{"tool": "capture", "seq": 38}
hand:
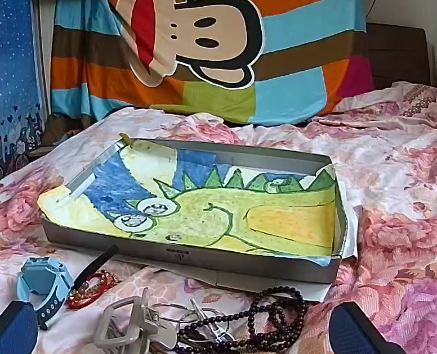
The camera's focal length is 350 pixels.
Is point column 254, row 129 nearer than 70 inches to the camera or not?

Yep.

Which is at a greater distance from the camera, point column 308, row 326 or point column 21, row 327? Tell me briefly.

Point column 308, row 326 is deeper.

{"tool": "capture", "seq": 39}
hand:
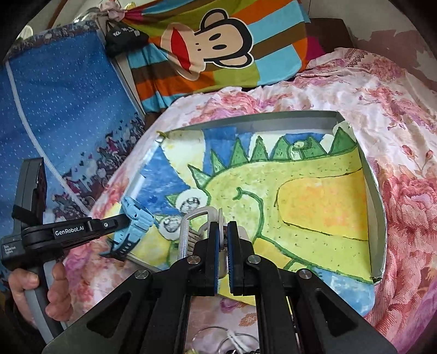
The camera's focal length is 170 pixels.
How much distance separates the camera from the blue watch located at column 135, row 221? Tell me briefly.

6.8 inches from the camera.

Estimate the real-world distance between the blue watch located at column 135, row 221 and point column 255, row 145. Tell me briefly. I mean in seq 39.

It's about 8.0 inches.

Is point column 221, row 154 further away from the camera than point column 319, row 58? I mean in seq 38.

Nope.

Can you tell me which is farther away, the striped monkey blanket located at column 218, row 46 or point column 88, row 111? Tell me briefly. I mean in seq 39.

The striped monkey blanket located at column 218, row 46 is deeper.

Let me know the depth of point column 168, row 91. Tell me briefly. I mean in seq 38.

Somewhere near 54.5 inches.

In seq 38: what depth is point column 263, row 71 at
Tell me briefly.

Close to 57.8 inches.

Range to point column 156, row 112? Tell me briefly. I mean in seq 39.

About 45.8 inches from the camera.

